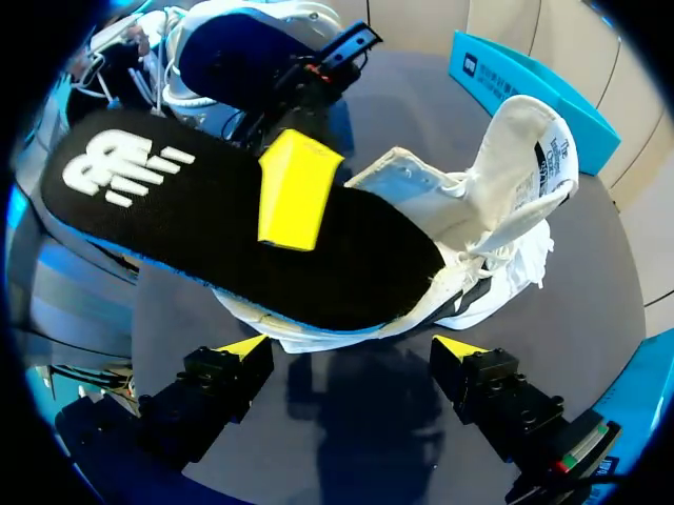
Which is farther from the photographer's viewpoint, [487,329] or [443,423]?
[487,329]

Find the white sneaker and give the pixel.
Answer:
[496, 226]

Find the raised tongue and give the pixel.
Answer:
(522, 142)

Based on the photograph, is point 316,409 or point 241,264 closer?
point 241,264

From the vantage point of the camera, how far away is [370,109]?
315mm

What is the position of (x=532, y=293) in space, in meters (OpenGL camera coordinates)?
(0.199, -0.038, -0.183)

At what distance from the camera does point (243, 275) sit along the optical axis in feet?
0.23

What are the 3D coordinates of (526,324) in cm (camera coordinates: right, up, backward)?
(18.2, -6.9, -17.2)

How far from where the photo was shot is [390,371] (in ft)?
0.56

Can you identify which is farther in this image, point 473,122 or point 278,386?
point 473,122

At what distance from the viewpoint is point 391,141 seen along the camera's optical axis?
277 mm

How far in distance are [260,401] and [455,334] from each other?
0.19 m

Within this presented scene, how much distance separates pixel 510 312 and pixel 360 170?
23.6cm

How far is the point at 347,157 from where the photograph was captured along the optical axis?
0.27 metres

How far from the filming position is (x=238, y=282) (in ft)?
0.23

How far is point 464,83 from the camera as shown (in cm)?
34.3

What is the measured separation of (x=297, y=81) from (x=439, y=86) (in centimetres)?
45.0

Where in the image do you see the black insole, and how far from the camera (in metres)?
(190, 226), 0.059 metres

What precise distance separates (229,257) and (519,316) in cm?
24.9

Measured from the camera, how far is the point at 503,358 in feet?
0.21
